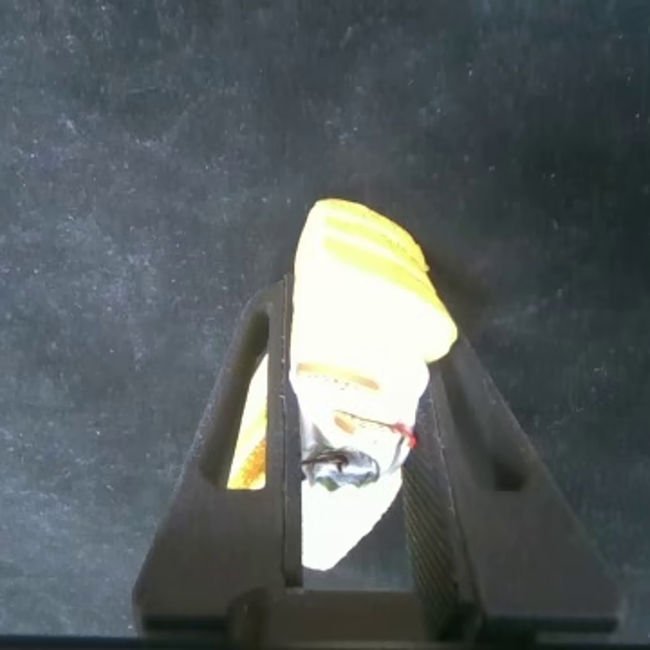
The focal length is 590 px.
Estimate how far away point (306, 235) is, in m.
0.104
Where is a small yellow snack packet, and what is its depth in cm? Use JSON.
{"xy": [367, 297], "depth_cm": 9.1}
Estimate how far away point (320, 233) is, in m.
0.100
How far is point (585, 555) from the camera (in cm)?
7.1
